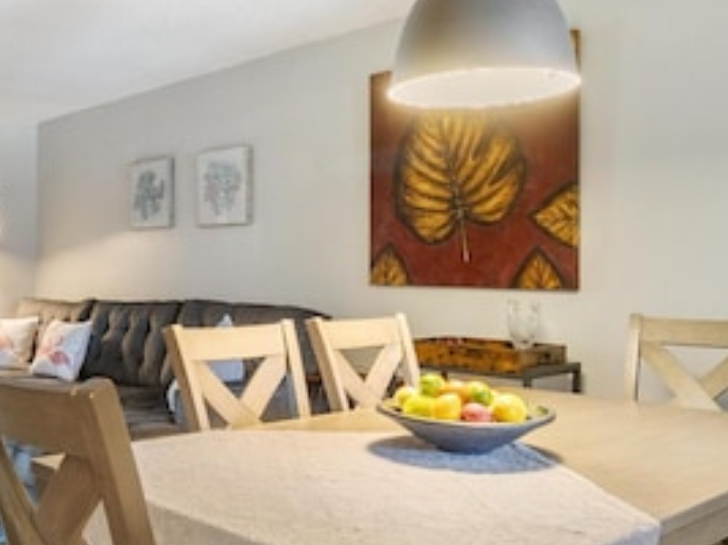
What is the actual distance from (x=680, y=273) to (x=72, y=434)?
8.80 ft

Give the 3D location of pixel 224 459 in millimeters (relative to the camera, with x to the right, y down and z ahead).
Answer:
(-271, 358, 1559)

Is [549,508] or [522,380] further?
[522,380]

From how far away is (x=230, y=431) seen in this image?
1.82 metres

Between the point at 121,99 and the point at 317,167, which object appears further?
the point at 121,99

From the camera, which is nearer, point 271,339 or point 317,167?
point 271,339

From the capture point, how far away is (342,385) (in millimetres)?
2342

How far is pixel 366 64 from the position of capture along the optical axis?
409cm

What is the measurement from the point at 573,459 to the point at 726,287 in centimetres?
165

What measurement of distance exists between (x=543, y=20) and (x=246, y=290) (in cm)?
314

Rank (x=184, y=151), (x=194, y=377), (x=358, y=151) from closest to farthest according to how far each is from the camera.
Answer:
1. (x=194, y=377)
2. (x=358, y=151)
3. (x=184, y=151)

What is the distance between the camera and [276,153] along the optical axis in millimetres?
4499

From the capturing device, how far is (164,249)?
5173mm

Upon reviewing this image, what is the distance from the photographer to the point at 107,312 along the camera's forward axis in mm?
4898

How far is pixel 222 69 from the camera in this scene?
4.81 m

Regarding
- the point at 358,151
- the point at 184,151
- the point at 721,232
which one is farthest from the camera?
the point at 184,151

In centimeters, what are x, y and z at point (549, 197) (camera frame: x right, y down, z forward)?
(70, -29, 349)

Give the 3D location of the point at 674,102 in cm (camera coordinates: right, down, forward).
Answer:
(106, -59, 322)

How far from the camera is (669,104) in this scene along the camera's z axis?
3.23m

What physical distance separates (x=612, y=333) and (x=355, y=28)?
1876mm

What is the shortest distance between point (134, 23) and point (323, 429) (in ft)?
8.92

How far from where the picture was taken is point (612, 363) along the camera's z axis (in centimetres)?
336

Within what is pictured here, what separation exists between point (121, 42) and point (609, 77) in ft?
7.70
